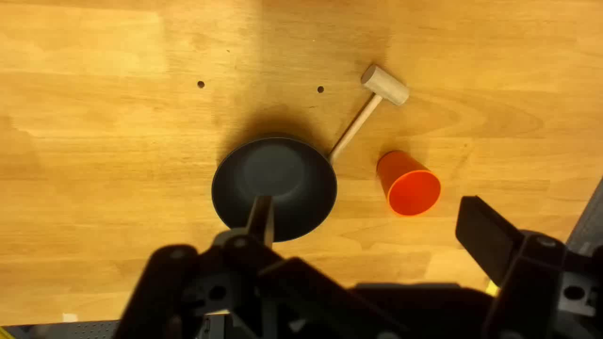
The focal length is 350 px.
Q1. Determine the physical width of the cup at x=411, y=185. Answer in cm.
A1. ~10.2 centimetres

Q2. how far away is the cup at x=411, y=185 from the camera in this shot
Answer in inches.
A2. ~21.6 inches

